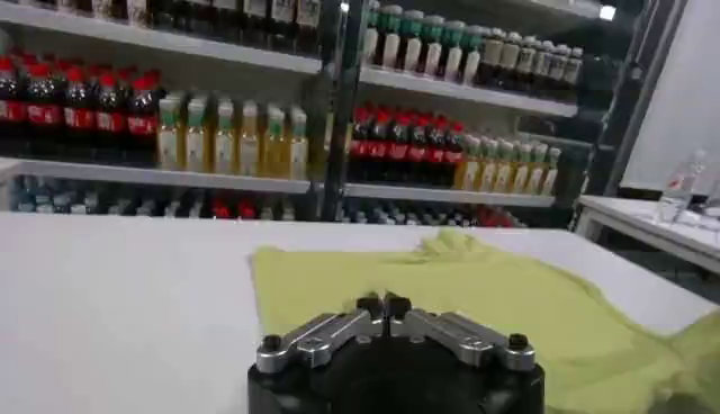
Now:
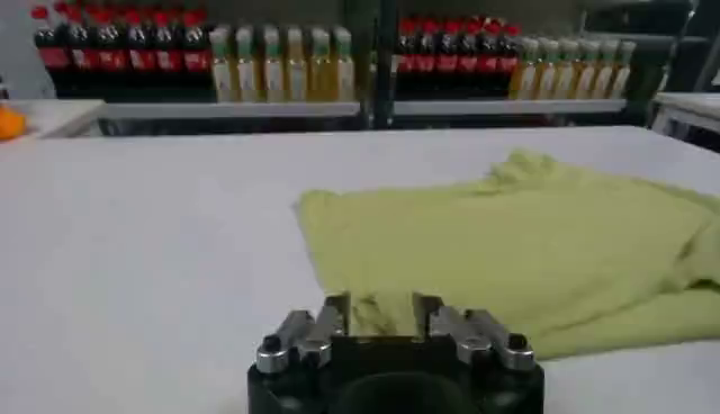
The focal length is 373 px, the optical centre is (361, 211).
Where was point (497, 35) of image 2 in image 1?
[444, 130]
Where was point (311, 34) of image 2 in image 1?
[266, 111]
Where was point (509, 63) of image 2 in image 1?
[454, 156]
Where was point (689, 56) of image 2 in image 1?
[601, 163]
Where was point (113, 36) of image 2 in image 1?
[47, 91]
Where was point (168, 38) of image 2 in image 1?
[112, 100]
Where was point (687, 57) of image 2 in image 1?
[601, 164]
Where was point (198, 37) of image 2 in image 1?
[146, 102]
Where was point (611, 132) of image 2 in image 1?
[547, 235]
